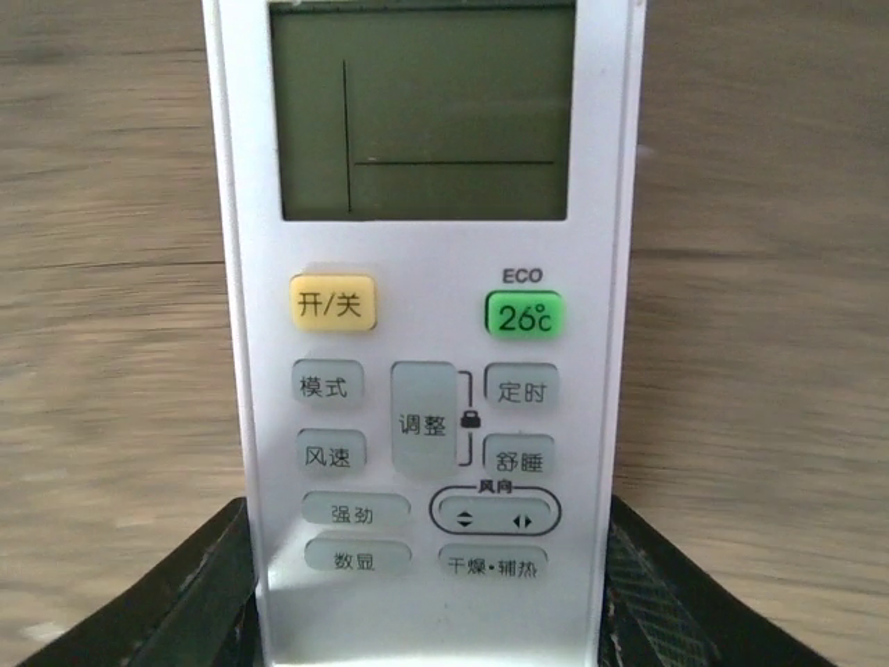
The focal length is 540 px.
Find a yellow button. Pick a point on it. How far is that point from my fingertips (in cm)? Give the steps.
Where the fingertips would meet: pixel (450, 529), depth ≈ 9.5 cm
Yellow button: pixel (325, 302), depth ≈ 7.4 cm
Ahead = object depth - fingertip depth = 7.4 - 9.5 = -2.1 cm
Right of the fingertips ≈ -1.7 cm
Down from the fingertips ≈ -3.9 cm
Straight-line distance = √(ahead² + right² + down²) = √((-2.1)² + (-1.7)² + (-3.9)²) = 4.7 cm
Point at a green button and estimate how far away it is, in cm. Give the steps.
Location: (520, 316)
Edge pixels: (486, 314), (564, 314)
Size in pixels = 564 - 486 = 78 px
Physical size ≈ 1.0 cm
Distance = focal length × physical size / size in pixels = 540 × 1.0 / 78 = 6.9 cm
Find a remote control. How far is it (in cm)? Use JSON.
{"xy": [427, 156], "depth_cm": 6.9}
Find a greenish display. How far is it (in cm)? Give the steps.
Location: (424, 110)
Edge pixels: (277, 110), (568, 110)
Size in pixels = 568 - 277 = 291 px
Physical size ≈ 3.7 cm
Distance = focal length × physical size / size in pixels = 540 × 3.7 / 291 = 6.9 cm
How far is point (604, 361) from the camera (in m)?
0.074
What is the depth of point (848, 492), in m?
0.099
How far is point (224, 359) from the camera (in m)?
0.118
